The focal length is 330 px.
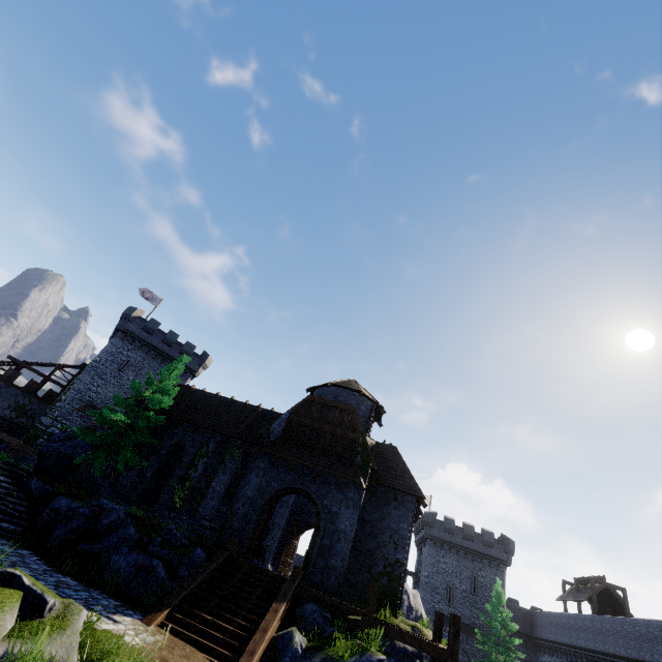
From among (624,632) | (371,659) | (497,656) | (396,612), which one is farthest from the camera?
(497,656)

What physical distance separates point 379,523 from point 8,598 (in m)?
16.5

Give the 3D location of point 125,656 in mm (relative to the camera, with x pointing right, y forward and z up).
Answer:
(-4548, 7332, -7206)

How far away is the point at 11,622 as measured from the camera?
5914 millimetres

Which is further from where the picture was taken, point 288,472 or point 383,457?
point 383,457

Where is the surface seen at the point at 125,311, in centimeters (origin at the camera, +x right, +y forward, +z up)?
(-2462, 3969, 229)

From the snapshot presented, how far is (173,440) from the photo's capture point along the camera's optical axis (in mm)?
22672

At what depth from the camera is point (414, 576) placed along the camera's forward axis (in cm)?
4666

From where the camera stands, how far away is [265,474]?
59.1 ft

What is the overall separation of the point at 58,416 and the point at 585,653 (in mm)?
55508

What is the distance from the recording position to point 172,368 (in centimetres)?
2275

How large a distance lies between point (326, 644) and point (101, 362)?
122ft

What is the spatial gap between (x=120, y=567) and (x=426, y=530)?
44568 millimetres

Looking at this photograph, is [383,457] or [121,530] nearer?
[121,530]

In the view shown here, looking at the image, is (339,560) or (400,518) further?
(400,518)

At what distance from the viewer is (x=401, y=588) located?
57.2ft

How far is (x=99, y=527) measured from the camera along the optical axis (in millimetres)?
13062

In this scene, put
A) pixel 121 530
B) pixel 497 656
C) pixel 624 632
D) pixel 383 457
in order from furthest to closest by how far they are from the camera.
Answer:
pixel 497 656
pixel 624 632
pixel 383 457
pixel 121 530

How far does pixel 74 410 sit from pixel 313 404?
28343 millimetres

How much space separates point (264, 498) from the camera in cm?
1702

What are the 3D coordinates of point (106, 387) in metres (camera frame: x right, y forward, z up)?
(-24.79, 36.47, -6.21)

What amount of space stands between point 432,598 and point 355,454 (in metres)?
37.1

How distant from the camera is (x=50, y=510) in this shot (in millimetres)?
13492
